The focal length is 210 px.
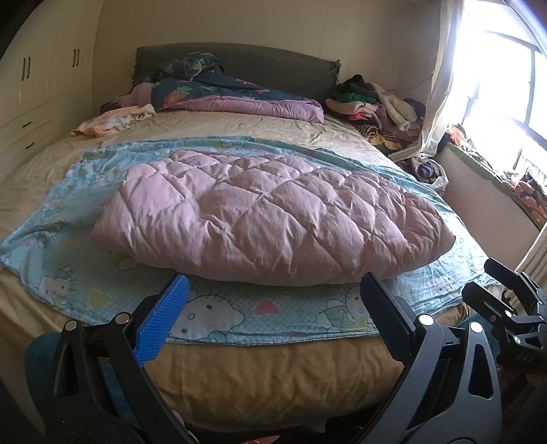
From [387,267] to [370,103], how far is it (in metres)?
1.906

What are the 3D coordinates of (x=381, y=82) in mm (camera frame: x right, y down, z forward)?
(1389, -1741, 2030)

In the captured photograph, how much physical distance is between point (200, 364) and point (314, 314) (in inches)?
6.13

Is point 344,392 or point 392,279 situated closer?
point 344,392

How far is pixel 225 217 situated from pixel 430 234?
0.321 meters

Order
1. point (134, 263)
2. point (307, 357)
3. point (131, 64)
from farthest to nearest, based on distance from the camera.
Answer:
1. point (131, 64)
2. point (134, 263)
3. point (307, 357)

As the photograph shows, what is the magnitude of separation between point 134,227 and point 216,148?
19.93 inches

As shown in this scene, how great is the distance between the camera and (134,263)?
0.820 ft

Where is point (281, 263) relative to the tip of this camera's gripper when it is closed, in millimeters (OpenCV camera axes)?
(9, 16, 98)

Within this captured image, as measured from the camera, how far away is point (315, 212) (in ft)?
0.854

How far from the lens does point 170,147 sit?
1.947 feet

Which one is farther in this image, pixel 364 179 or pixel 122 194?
pixel 364 179

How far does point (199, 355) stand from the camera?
19.0cm

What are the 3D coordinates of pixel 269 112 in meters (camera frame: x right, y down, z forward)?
(-0.024, -0.689, 1.262)

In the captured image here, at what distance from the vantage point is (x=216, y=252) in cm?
21.0

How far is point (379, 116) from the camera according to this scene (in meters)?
1.604

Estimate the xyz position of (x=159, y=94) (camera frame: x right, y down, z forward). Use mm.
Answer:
(-781, -845, 1114)

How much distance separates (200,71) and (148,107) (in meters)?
0.547

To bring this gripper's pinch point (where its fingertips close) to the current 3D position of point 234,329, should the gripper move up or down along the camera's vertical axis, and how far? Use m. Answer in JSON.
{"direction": "down", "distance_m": 0.096}

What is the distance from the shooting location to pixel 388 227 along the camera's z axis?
0.279 m

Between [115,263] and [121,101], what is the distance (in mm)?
1804

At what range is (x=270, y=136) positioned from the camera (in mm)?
880

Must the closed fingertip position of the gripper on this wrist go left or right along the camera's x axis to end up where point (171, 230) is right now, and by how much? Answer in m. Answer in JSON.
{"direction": "left", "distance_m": 0.104}

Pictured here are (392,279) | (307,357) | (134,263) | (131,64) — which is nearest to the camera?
(307,357)

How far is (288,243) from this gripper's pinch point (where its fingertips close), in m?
0.104

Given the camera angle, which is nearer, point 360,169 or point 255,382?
point 255,382

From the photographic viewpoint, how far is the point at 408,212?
326 mm
